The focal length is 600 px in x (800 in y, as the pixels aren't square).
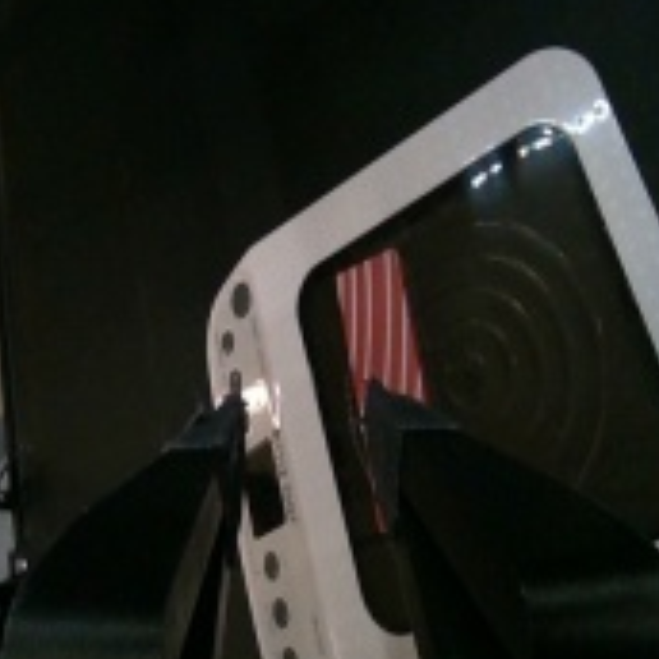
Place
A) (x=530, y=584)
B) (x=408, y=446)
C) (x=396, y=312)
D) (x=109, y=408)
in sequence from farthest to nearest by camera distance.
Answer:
(x=109, y=408)
(x=396, y=312)
(x=408, y=446)
(x=530, y=584)

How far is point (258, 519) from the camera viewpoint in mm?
255

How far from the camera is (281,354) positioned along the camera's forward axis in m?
0.26

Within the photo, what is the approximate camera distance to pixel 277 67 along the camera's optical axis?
325 mm

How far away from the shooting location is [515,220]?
9.12 inches

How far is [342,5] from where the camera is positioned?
1.037 feet

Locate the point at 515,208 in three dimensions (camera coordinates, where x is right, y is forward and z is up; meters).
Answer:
(0.069, 0.233, 0.034)

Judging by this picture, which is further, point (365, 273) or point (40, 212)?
point (40, 212)

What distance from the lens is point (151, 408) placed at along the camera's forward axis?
315 mm

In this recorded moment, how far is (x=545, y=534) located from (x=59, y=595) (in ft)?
0.21

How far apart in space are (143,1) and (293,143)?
0.15 m

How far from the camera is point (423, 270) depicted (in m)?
0.24

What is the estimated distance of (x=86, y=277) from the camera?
1.165 feet

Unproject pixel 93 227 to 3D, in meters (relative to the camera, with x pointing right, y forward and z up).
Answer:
(-0.146, 0.361, 0.047)

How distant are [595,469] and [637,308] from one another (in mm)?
42

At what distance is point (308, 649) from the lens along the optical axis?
232 mm

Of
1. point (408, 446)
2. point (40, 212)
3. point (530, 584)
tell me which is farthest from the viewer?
point (40, 212)

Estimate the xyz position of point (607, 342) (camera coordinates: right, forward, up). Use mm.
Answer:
(92, 210, -3)

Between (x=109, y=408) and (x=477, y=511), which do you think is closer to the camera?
(x=477, y=511)

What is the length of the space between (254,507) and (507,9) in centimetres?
20.0

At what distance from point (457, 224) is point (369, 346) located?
0.05m

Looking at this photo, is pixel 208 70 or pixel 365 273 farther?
pixel 208 70

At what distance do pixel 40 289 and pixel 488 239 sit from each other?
0.923 ft
